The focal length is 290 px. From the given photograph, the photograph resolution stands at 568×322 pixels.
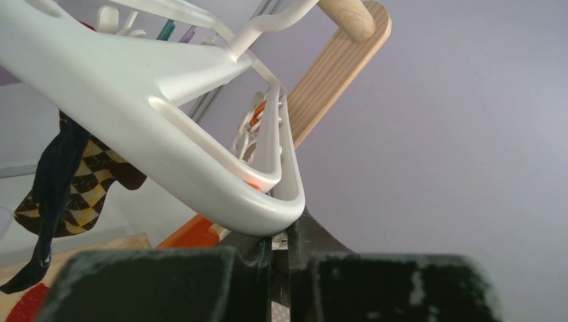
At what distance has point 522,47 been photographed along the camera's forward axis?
52.4 cm

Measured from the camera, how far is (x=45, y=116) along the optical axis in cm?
51.8

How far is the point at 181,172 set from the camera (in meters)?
0.085

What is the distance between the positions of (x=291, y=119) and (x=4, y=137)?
0.513 meters

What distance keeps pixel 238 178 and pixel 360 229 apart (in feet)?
2.145

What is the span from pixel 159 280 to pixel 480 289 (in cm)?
3.6

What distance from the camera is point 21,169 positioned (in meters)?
0.545

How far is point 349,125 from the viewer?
2.204 feet

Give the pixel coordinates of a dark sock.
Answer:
[53,182]

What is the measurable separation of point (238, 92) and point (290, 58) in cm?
16.6

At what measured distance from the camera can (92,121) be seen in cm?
8.2

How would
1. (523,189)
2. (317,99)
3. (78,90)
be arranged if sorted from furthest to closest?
1. (523,189)
2. (317,99)
3. (78,90)

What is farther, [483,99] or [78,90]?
[483,99]

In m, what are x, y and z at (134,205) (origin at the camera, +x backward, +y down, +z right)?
(-0.644, 0.098, -0.340)

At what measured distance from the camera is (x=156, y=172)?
8.5cm

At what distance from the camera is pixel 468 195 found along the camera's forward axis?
59.2 cm

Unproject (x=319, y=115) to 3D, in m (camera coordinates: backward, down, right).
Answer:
(-0.320, -0.052, 0.038)

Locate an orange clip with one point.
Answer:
[195, 231]

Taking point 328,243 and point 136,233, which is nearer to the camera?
point 328,243
